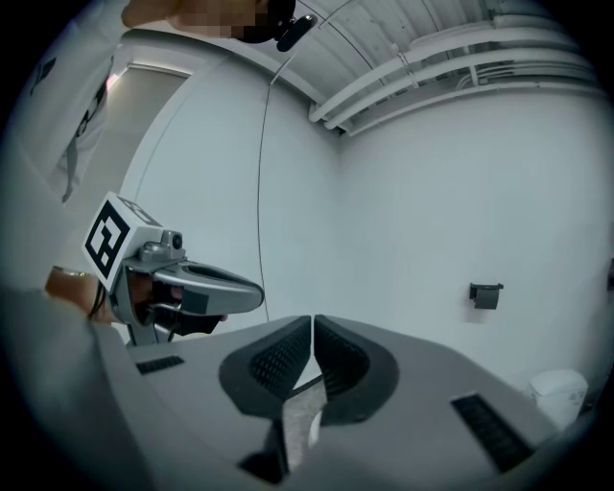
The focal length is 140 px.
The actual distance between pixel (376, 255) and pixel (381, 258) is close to 46 mm.
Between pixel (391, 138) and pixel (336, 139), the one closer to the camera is pixel (391, 138).
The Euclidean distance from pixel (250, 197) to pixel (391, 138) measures 1297 mm.
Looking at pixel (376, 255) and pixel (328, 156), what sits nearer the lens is pixel (376, 255).
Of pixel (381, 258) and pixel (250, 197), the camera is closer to pixel (250, 197).
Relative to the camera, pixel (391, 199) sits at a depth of 1013 mm.
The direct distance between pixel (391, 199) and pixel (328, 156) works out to 779 mm.
